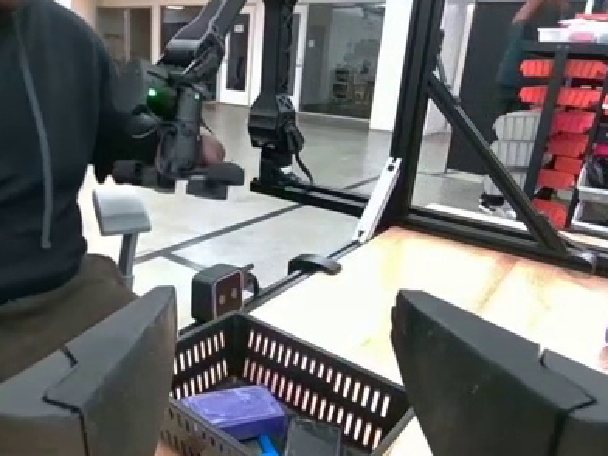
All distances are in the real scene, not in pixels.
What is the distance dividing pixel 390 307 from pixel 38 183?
1.258 feet

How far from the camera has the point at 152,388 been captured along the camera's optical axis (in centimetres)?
8.3

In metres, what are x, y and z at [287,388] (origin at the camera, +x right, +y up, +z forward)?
(-0.013, -0.115, 0.366)

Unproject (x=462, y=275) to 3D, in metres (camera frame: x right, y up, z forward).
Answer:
(0.193, -0.058, 0.659)

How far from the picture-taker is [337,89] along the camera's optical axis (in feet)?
15.123

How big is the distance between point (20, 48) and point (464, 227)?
63.2cm

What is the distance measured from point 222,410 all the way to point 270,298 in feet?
0.770

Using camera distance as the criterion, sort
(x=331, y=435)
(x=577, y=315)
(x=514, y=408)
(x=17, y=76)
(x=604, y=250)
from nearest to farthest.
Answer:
1. (x=514, y=408)
2. (x=331, y=435)
3. (x=17, y=76)
4. (x=577, y=315)
5. (x=604, y=250)

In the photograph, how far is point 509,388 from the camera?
0.235 ft

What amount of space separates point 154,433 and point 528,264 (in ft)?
2.317

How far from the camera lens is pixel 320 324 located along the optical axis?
50.1cm

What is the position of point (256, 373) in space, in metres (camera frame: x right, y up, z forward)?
(-0.037, -0.109, 0.380)

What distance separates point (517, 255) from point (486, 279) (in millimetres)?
115

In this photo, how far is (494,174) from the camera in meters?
0.746

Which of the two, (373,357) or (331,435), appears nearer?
(331,435)

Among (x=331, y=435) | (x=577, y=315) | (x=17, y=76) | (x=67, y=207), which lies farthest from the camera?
(x=577, y=315)

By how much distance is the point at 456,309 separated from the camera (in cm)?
9.6

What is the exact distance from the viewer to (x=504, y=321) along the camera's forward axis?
21.64 inches

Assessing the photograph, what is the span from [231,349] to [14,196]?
262 mm

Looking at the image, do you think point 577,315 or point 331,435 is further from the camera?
point 577,315

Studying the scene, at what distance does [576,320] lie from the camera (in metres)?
0.572

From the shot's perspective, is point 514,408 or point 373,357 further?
point 373,357

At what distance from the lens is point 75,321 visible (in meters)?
0.493
